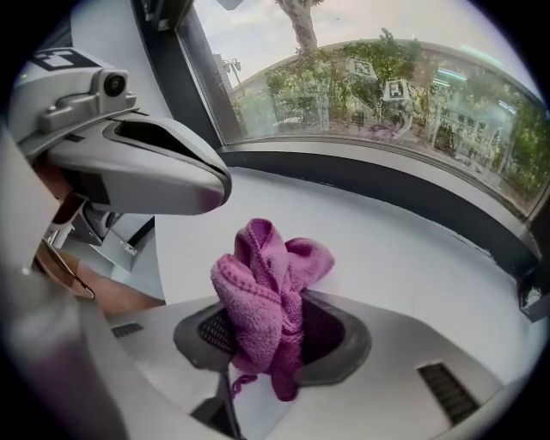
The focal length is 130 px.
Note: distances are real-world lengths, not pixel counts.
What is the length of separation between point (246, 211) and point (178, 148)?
156mm

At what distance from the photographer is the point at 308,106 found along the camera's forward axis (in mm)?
202

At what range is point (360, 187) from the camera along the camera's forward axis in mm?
159

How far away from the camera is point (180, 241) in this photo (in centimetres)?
20.8

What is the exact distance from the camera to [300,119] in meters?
0.23

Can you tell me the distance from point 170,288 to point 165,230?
0.17 meters

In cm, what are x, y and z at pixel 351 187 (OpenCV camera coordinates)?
(11.2, -5.2, 17.0)

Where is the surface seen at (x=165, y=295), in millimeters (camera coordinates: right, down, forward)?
(-155, 102, 138)

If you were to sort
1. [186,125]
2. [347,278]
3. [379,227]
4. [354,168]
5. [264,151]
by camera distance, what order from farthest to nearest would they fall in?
[186,125]
[264,151]
[354,168]
[379,227]
[347,278]

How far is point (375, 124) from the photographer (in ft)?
0.48

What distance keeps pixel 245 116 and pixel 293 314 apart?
469mm

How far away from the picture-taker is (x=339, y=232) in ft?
0.46

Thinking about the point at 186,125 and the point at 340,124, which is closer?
the point at 340,124

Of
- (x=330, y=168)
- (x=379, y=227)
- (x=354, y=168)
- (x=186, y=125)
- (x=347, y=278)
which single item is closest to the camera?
(x=347, y=278)

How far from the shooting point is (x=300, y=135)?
256mm

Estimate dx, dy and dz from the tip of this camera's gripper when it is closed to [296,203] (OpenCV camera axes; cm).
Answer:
(4.0, -8.4, 8.6)

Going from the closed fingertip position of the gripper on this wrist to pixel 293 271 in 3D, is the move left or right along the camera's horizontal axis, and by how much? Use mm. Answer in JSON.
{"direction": "right", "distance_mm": 21}

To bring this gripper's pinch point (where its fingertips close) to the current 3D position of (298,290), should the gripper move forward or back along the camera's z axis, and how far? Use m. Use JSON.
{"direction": "back", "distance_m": 0.023}

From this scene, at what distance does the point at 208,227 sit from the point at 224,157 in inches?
11.15

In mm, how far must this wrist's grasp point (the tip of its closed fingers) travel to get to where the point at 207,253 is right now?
112

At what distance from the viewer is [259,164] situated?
287 millimetres

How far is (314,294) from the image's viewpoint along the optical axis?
0.266 feet

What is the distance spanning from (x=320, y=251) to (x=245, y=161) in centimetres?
30.7

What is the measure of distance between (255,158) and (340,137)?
18.5cm

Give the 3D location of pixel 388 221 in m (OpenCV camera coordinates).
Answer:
(0.137, -0.003, 0.127)

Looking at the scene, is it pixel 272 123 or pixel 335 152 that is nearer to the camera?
pixel 335 152
